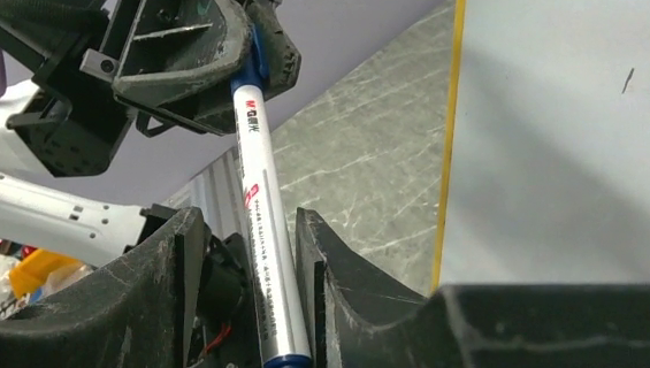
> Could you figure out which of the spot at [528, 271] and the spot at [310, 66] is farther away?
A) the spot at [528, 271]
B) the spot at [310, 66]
B)
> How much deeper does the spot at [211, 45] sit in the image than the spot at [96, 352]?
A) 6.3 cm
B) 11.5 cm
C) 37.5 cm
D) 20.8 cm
B)
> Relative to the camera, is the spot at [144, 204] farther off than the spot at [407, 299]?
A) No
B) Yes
B)
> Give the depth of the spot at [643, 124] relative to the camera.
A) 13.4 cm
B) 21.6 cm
B)
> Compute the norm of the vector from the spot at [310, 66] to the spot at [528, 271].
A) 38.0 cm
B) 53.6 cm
B)
